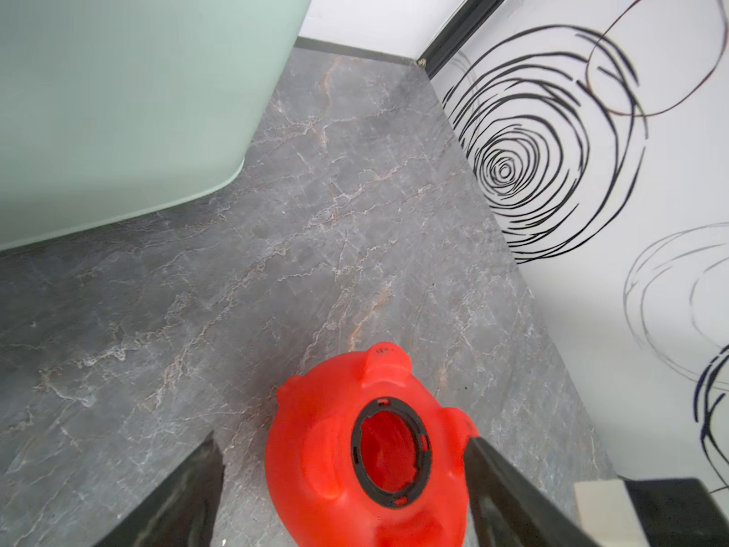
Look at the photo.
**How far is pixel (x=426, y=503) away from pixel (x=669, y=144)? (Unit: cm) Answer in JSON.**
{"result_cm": 48.1}

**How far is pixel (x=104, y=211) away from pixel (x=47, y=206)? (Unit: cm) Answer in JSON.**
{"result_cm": 2.6}

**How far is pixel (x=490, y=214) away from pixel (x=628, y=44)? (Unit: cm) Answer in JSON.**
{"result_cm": 23.0}

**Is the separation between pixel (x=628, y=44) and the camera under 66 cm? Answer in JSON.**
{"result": true}

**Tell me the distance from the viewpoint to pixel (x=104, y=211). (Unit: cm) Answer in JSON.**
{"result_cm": 15.5}

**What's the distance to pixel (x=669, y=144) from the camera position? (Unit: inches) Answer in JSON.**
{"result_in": 15.5}

